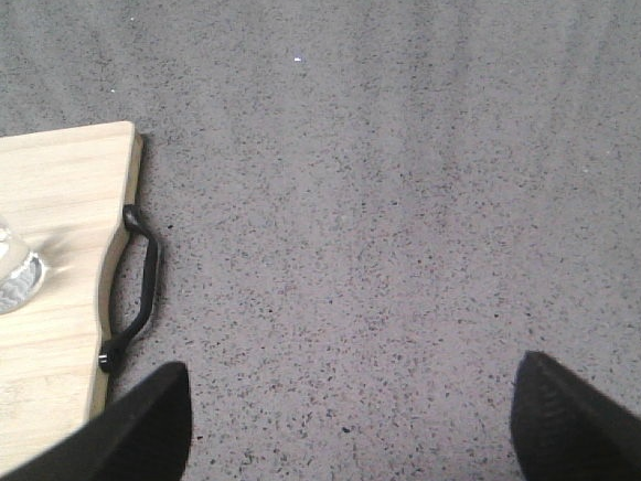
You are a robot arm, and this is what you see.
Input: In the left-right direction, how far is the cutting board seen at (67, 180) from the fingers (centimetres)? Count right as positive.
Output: -18.9
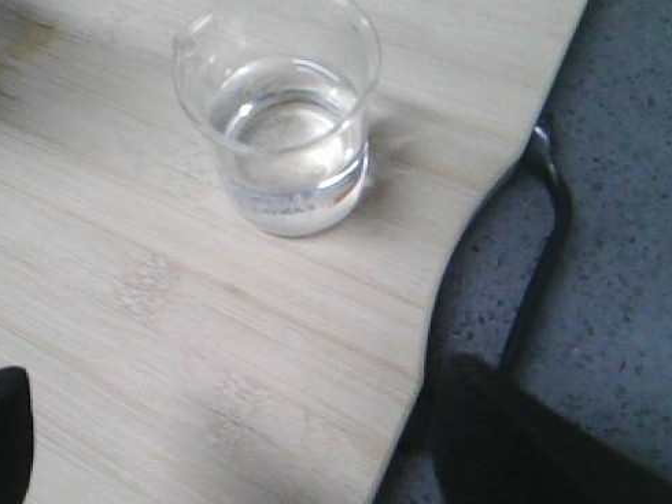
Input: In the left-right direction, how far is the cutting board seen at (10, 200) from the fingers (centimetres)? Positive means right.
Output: -7.5
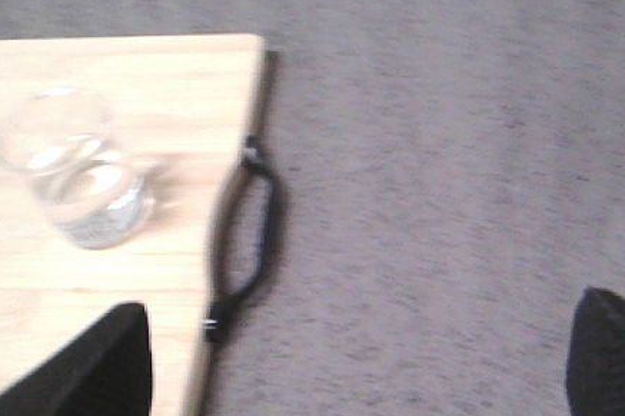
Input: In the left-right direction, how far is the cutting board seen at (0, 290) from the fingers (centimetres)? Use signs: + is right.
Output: -16.1
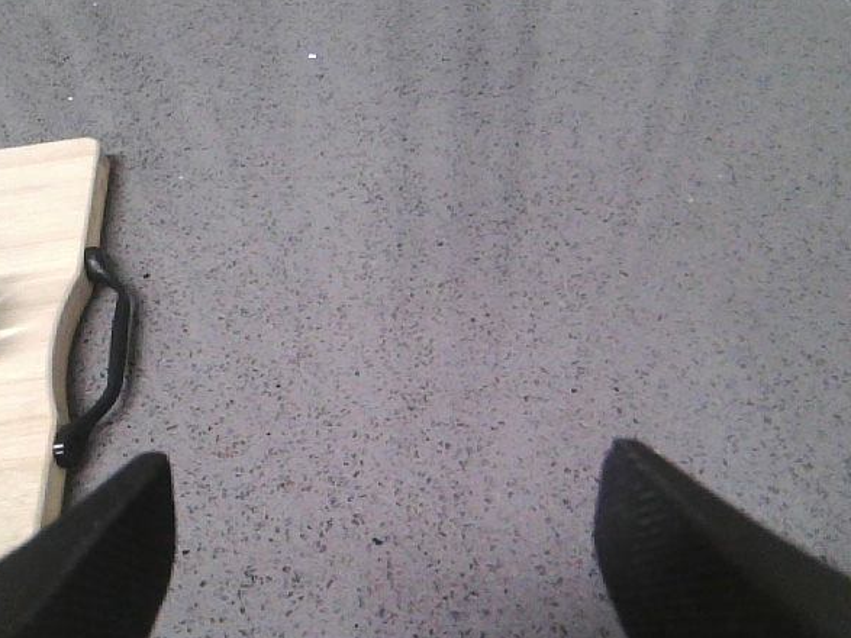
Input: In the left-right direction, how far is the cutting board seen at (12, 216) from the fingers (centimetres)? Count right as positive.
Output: -18.9
